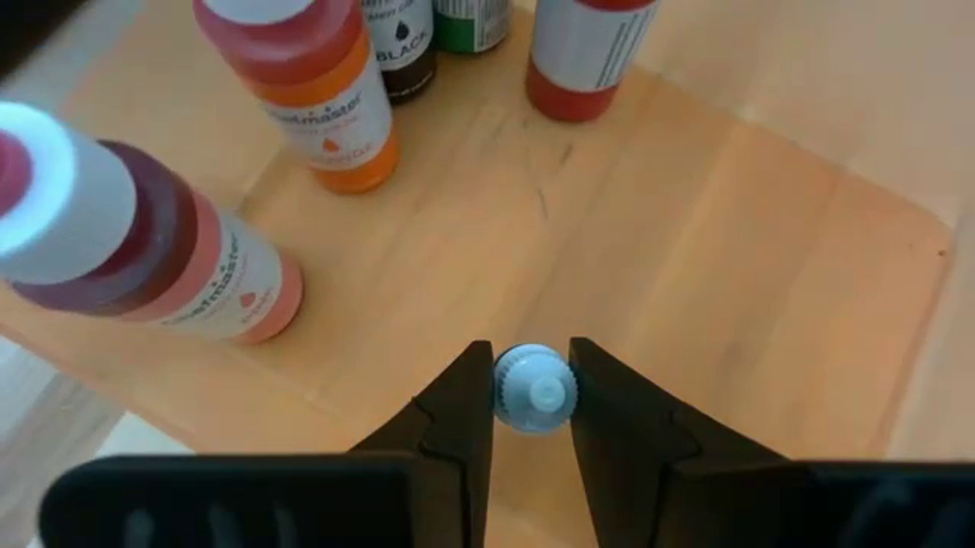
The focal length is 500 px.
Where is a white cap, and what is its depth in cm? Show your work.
Pixel: (66, 180)
Opposite edges: (67, 128), (67, 279)
Size in pixels = 279 − 128 = 151 px
True size ≈ 2.4 cm
Depth = focal length × true size ÷ size in pixels = 500 × 2.4 ÷ 151 = 7.9 cm
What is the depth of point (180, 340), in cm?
16.2
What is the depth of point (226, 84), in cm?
18.4
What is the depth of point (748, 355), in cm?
16.6
